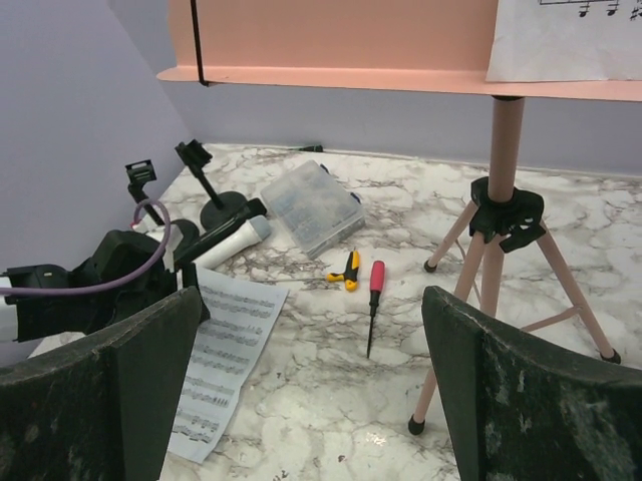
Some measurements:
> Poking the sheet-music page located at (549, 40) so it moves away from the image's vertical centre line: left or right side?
left
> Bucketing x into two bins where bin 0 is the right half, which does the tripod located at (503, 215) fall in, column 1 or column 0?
column 0
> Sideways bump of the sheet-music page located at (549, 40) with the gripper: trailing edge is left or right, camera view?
left
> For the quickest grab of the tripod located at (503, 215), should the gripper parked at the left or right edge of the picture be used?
right
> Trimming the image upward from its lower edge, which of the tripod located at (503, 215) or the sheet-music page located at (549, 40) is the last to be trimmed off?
the sheet-music page
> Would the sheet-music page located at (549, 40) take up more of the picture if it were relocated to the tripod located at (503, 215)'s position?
no
